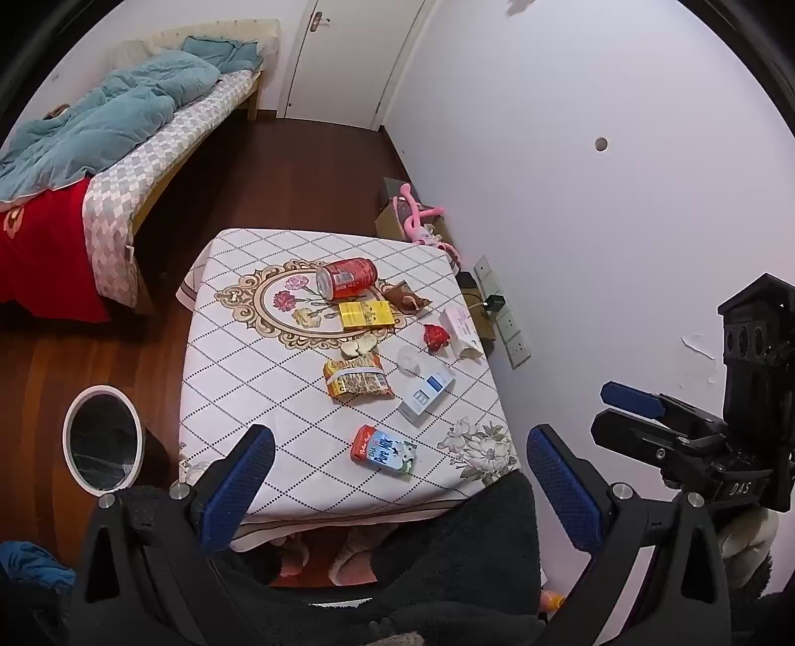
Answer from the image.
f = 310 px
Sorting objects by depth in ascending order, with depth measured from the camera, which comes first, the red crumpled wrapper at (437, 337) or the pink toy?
The red crumpled wrapper.
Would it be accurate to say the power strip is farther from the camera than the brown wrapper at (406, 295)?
Yes.
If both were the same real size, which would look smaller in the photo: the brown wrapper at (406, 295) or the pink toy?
The pink toy.
